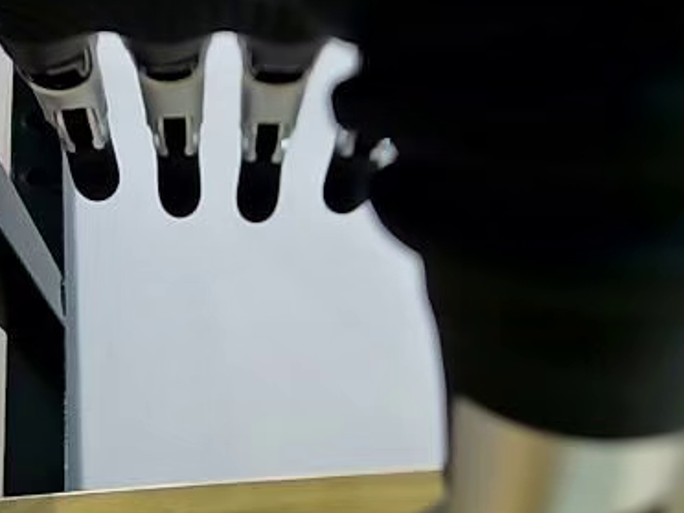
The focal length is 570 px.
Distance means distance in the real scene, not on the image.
| the spot at (216, 21) / the spot at (576, 433) distance | 0.067 metres |
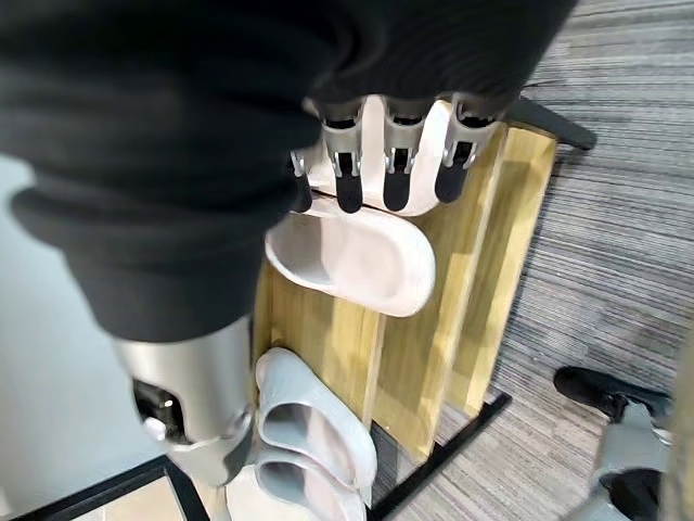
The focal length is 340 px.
| the spot at (660, 84) / the spot at (475, 322) distance | 0.439 metres |
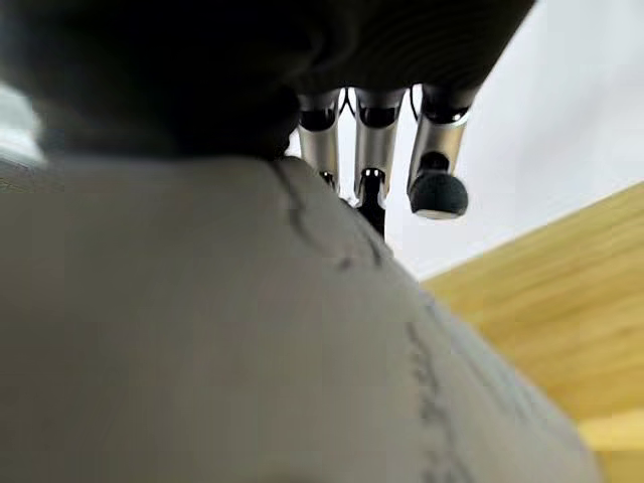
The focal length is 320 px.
| the spot at (530, 441) / the spot at (304, 197) distance | 0.072 metres |
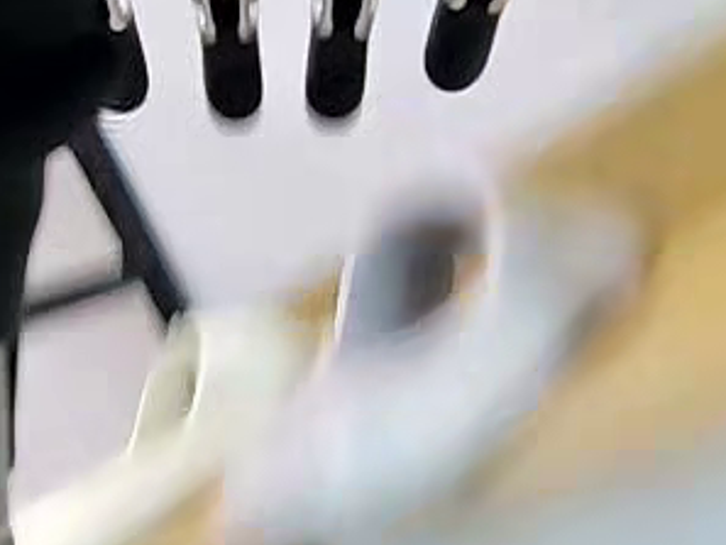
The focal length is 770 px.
| the spot at (96, 35) / the spot at (463, 50) distance | 0.127 metres |
